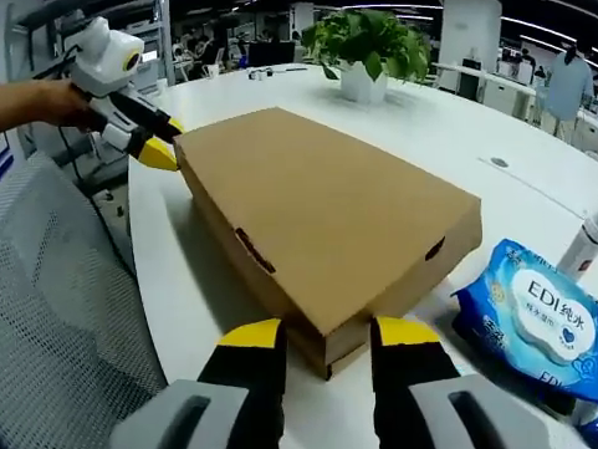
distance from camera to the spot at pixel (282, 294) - 0.116 m.
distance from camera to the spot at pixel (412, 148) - 0.436 m.
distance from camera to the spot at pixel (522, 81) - 2.984 m.
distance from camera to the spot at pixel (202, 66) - 4.375 m.
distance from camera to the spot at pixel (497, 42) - 3.264 m.
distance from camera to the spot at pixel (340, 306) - 0.105 m.
